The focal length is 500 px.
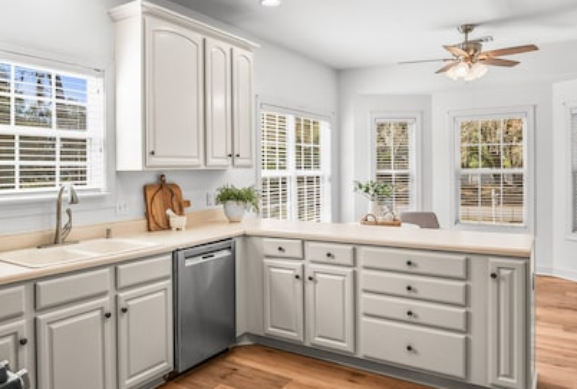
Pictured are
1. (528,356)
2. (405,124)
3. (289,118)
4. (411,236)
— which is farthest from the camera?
(405,124)

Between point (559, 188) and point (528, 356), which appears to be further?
point (559, 188)

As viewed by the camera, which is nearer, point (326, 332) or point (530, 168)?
point (326, 332)

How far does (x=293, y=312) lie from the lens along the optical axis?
11.5ft

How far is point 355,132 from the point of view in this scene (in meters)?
6.81

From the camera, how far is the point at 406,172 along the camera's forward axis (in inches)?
270

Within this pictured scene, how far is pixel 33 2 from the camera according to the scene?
2833mm

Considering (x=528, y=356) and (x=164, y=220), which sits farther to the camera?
(x=164, y=220)

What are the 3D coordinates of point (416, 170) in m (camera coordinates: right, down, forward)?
(1.72, -0.33, 6.83)

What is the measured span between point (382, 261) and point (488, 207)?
3926 millimetres

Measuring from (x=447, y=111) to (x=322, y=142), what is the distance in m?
1.67

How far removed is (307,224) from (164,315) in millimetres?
1399

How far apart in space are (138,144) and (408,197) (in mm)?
4511

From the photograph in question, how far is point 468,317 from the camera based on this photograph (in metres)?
2.93

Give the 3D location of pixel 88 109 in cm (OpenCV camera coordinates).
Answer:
(-134, -57, 323)

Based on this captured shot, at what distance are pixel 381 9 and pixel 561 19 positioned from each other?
1776mm

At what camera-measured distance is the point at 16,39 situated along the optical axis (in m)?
2.73

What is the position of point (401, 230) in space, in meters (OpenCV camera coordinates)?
(0.79, 0.25, 3.58)

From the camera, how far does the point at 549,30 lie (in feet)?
16.9

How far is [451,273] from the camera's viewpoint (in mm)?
2953

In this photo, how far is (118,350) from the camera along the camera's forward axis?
8.64ft

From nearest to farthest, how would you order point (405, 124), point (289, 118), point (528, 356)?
point (528, 356) → point (289, 118) → point (405, 124)

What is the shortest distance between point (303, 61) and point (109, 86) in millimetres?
3116
